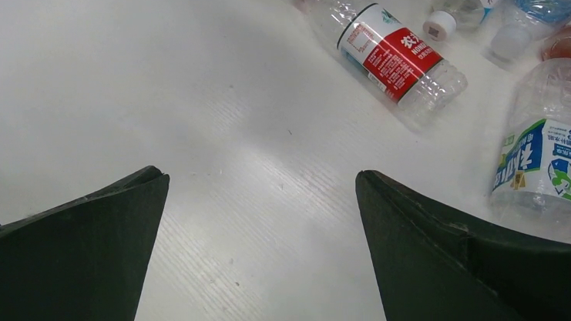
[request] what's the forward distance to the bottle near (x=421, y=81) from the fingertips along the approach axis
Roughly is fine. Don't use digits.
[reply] sixteen centimetres
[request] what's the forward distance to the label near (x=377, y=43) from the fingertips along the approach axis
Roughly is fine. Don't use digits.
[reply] twenty centimetres
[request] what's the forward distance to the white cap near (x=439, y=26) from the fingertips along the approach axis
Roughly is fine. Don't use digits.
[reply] twenty-three centimetres
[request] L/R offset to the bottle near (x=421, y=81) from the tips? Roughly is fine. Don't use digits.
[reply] fifteen centimetres right
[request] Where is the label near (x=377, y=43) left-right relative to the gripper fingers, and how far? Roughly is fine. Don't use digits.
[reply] eleven centimetres right
